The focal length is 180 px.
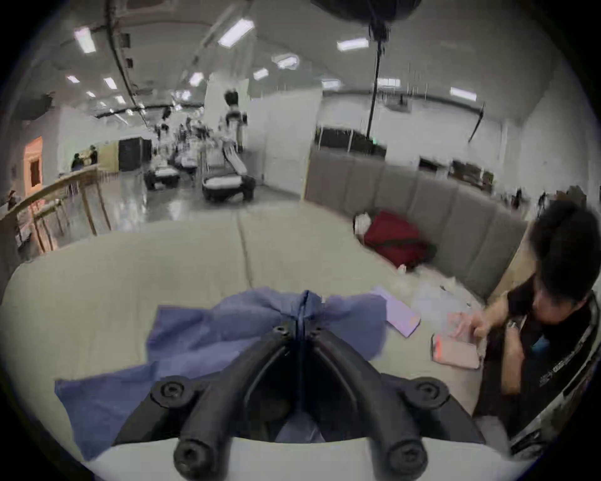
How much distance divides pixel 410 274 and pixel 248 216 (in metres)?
0.69

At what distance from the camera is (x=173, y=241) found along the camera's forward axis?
0.51m

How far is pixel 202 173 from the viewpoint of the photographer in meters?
3.59

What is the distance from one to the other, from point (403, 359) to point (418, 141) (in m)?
7.15

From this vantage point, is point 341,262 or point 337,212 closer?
point 341,262

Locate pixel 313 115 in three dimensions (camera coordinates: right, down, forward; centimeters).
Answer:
(17.6, -178.4, 210.9)

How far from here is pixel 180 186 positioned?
9.227ft

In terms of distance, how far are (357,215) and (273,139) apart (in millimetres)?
2607

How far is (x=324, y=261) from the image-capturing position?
0.54 meters

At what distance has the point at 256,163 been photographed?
3114 mm

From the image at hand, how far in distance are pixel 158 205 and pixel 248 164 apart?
1.94 meters

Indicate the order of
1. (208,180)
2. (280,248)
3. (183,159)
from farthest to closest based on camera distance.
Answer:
(183,159)
(208,180)
(280,248)

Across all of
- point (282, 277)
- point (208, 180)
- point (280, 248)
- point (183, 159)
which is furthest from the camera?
point (183, 159)

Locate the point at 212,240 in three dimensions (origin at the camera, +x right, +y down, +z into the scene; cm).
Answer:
(-29.9, -0.3, 55.8)

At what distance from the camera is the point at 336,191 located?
0.89m

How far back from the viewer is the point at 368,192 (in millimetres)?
743

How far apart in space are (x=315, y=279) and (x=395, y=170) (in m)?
0.55

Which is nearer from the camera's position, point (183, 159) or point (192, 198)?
point (192, 198)

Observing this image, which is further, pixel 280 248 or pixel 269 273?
pixel 280 248

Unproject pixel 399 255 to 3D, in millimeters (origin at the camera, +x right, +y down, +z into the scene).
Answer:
(338, 48, 549)

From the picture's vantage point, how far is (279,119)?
2.46 metres

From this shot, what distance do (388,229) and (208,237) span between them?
0.64m

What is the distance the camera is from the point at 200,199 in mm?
2270
